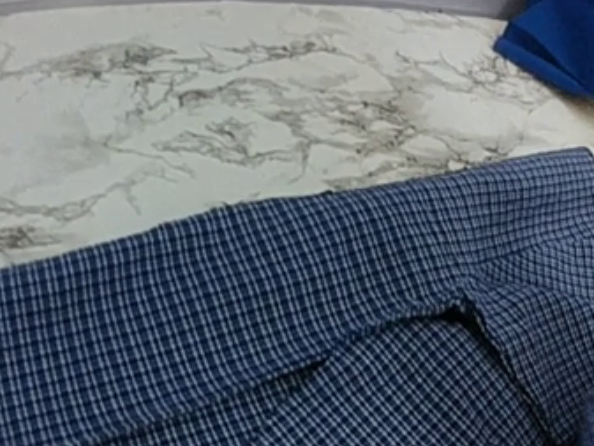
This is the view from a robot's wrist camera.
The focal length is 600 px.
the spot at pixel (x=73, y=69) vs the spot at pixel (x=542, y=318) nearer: The spot at pixel (x=542, y=318)
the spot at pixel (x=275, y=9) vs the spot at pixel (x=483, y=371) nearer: The spot at pixel (x=483, y=371)
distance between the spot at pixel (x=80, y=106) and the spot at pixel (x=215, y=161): 10cm
